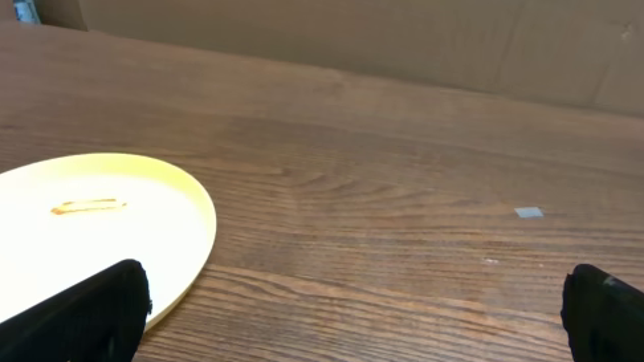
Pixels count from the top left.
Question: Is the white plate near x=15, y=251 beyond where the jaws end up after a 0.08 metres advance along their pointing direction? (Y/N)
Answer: Y

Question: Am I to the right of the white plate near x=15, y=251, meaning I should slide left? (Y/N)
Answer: Y

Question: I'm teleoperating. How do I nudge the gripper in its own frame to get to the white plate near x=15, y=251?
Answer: left: 0.228 metres, down: 0.125 metres and forward: 0.148 metres

